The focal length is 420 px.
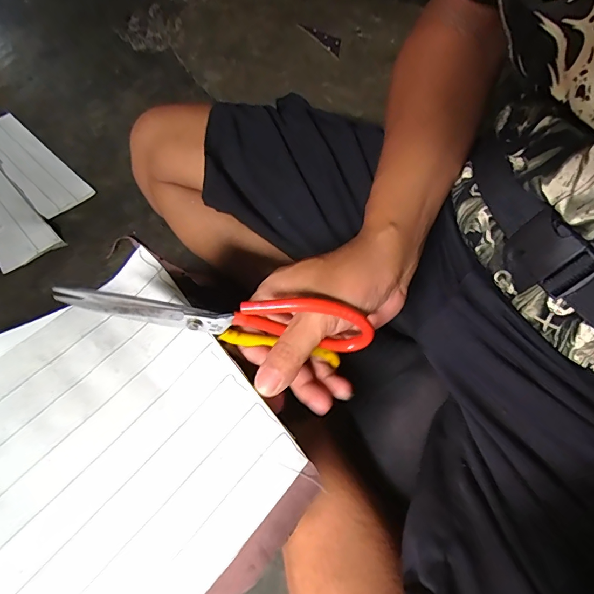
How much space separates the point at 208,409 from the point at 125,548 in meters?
0.092

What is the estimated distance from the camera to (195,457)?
273mm

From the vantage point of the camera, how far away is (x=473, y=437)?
329mm

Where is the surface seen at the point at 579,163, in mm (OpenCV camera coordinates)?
(172, -81, 253)

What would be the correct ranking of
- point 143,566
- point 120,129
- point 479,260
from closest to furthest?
point 143,566 → point 479,260 → point 120,129

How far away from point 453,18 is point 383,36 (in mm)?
633

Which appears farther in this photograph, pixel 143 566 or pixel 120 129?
pixel 120 129

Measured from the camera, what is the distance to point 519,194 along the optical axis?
0.961ft

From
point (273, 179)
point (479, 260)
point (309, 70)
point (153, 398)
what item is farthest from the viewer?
point (309, 70)

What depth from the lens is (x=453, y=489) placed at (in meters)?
0.312

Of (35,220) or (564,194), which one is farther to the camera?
(35,220)

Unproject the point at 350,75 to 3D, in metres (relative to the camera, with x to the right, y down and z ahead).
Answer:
(0.103, -0.426, 0.800)

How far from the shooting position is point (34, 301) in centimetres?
53.1

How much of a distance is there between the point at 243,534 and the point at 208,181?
0.324 m

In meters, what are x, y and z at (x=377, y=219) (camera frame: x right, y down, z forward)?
(0.059, -0.057, 0.305)

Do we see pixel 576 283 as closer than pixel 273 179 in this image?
Yes

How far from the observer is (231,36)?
836 millimetres

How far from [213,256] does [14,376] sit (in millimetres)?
229

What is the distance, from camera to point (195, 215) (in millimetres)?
461

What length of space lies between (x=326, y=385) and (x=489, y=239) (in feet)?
0.543

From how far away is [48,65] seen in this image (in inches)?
30.54

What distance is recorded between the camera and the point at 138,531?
25.1 cm

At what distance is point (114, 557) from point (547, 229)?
339 mm
